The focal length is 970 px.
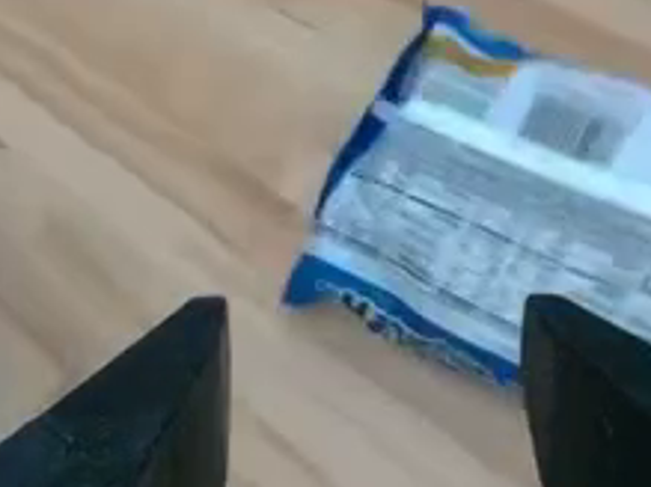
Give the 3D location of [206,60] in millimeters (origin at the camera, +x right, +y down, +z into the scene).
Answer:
(-48, -74, 380)

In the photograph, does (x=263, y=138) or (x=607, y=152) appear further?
(x=263, y=138)

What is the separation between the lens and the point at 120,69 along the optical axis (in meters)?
0.389

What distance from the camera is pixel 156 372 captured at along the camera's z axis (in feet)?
0.273

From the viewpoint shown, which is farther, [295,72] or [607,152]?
[295,72]

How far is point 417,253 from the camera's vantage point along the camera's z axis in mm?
298

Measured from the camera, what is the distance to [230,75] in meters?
0.375

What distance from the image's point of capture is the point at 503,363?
287 millimetres

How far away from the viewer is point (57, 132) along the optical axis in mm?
386

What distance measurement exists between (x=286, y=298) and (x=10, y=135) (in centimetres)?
14.7

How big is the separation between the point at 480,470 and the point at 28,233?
0.192 meters

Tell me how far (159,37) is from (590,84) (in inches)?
7.03

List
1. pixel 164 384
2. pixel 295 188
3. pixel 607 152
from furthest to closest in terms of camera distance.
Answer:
pixel 295 188, pixel 607 152, pixel 164 384

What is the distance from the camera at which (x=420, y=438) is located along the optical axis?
1.026 ft

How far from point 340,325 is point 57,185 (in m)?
0.130

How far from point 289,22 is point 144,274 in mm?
115

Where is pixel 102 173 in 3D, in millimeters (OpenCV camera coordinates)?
(-88, -28, 373)

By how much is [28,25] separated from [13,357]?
0.148 metres

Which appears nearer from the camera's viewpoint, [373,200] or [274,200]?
[373,200]

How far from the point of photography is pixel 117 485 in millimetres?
64

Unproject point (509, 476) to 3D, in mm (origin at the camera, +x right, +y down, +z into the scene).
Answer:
(56, 71, 303)

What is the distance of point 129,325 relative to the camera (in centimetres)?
34.9

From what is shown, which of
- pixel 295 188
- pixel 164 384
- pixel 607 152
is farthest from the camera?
pixel 295 188
